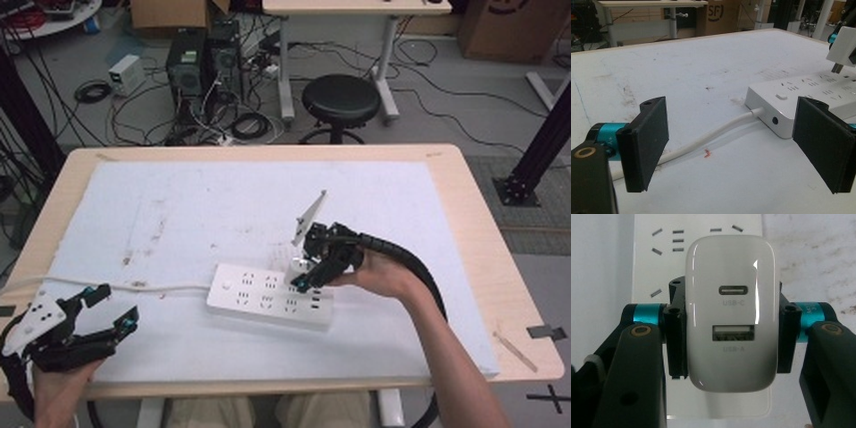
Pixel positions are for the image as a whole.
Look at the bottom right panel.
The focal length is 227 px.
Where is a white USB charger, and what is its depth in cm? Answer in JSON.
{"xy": [731, 318], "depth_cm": 8.6}
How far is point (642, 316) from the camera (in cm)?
9.3
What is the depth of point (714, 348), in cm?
8.8
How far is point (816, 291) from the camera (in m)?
0.17
